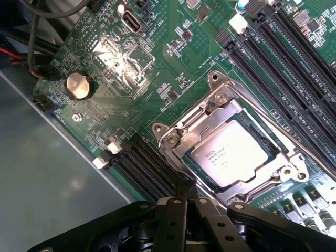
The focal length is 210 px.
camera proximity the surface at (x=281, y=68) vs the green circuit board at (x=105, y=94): The surface at (x=281, y=68)
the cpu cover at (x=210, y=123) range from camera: 142 millimeters
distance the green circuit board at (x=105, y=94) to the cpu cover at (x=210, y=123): 83 millimeters
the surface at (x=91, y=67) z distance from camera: 156 millimeters
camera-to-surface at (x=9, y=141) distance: 140 millimeters
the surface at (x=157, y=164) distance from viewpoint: 166 millimeters
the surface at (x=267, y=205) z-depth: 160 millimeters
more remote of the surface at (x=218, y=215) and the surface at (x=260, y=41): The surface at (x=260, y=41)
